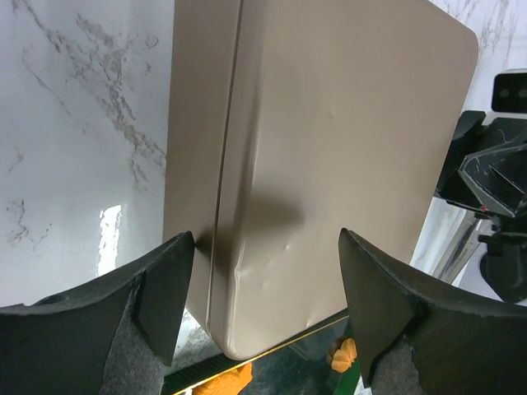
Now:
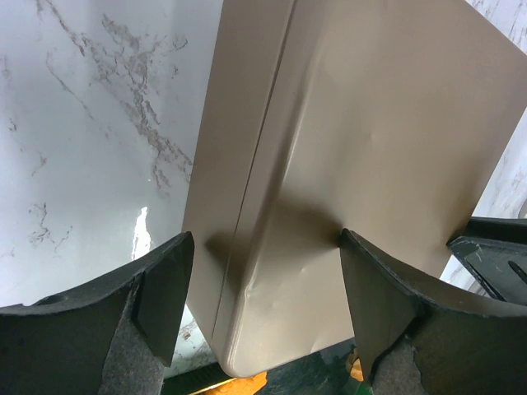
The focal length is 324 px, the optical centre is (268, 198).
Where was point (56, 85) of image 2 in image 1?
[32, 81]
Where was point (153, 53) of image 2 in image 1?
[127, 51]
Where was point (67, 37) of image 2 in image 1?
[42, 34]
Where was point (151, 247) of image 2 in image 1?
[132, 243]
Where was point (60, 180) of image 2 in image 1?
[38, 176]
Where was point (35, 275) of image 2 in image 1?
[14, 276]
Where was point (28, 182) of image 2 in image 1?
[5, 179]
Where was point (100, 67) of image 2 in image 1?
[76, 64]
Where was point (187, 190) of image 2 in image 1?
[164, 184]
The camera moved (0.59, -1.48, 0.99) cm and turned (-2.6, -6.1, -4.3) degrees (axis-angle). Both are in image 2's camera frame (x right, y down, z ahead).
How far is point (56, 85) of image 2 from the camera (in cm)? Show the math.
Same point in image 1: (32, 81)
Lens distortion: small
With the camera's turn undone = (32, 81) rotated by (2.6, 6.1, 4.3) degrees = (87, 57)
Parallax in x = 87 − 56 = 31 px
Pixels from centre = 87 − 268 = -181 px
Depth = (focal length × move right − pixels from centre × move ahead) ÷ parallax = (324 × 0.59 − (-181) × 0.99) ÷ 31 = (191.16 − (-179.19)) ÷ 31 = 370.35 ÷ 31 = 11.9 cm
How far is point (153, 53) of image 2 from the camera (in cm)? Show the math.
Same point in image 1: (127, 51)
Lens distortion: small
With the camera's turn undone = (127, 51) rotated by (2.6, 6.1, 4.3) degrees = (175, 30)
Parallax in y = 30 − 53 = -23 px
Pixels from centre = 30 − 198 = -168 px
Depth = (focal length × move down − pixels from centre × move ahead) ÷ parallax = (324 × (-1.48) − (-168) × 0.99) ÷ (-23) = (-479.52 − (-166.32)) ÷ (-23) = -313.2 ÷ (-23) = 13.6 cm
